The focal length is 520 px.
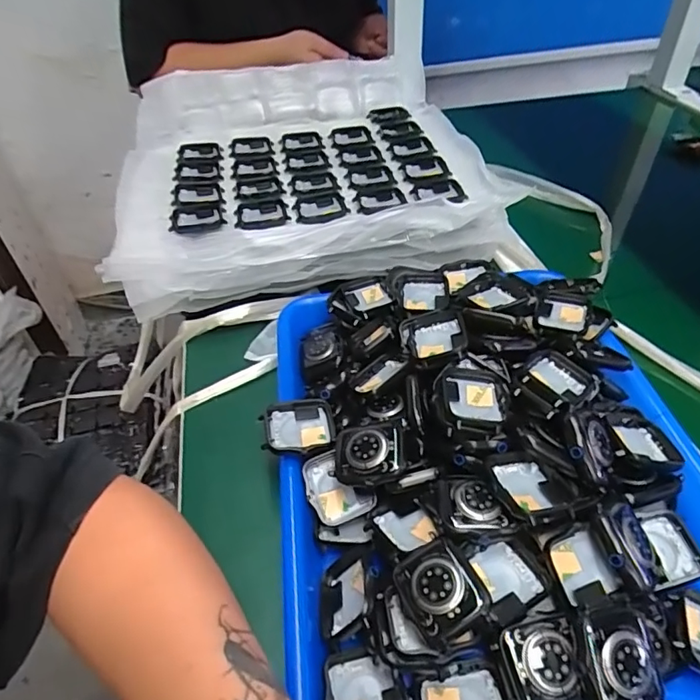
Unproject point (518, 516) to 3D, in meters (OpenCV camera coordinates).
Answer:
(0.085, 0.084, 0.263)

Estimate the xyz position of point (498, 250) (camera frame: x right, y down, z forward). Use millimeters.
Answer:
(135, -90, 473)

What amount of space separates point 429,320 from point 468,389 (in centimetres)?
6.4

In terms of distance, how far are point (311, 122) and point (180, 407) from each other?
1.382ft

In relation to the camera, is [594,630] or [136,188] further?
[136,188]

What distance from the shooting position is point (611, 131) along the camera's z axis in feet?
2.860

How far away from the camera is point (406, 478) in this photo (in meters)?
0.298

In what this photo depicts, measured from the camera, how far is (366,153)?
0.554 metres

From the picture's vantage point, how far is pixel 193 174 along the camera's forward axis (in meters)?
0.547

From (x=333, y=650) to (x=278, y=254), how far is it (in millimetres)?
291

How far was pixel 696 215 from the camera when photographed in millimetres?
1021

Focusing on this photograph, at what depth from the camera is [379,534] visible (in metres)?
0.290

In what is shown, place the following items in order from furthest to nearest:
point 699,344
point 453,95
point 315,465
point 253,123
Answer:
point 699,344, point 453,95, point 253,123, point 315,465

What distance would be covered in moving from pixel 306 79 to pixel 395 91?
111 millimetres

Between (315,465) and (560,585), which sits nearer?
(560,585)

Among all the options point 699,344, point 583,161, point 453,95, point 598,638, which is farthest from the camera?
point 699,344

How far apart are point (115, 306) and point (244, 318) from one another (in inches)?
52.42

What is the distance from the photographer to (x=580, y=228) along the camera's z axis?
58.8 centimetres

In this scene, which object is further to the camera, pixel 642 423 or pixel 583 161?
pixel 583 161

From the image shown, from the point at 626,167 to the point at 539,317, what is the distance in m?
0.692

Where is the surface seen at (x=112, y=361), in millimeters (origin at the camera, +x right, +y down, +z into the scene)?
(-526, 26, 1153)

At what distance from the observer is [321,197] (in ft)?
1.586

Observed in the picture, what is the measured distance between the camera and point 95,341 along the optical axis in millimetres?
1578
